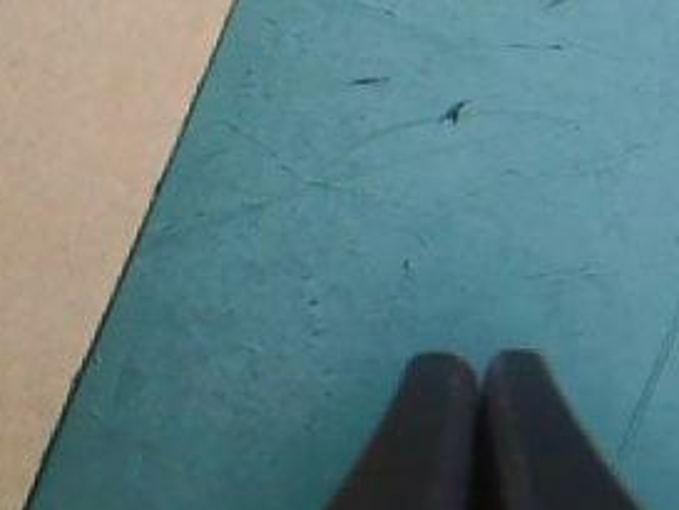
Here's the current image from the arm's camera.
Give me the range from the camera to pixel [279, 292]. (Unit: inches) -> 9.7 inches.
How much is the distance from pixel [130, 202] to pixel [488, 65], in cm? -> 7.7 centimeters.
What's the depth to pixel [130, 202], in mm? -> 249 millimeters.
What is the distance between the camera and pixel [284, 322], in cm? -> 24.5 centimeters.
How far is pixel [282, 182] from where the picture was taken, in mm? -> 248 millimeters.
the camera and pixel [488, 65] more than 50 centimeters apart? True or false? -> False.
